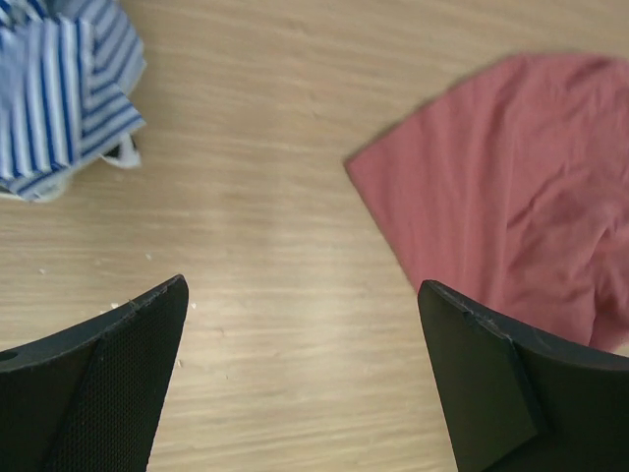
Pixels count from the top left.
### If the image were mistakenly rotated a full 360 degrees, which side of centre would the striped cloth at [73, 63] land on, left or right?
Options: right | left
left

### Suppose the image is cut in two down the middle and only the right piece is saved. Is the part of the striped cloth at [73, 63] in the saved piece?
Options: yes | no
no

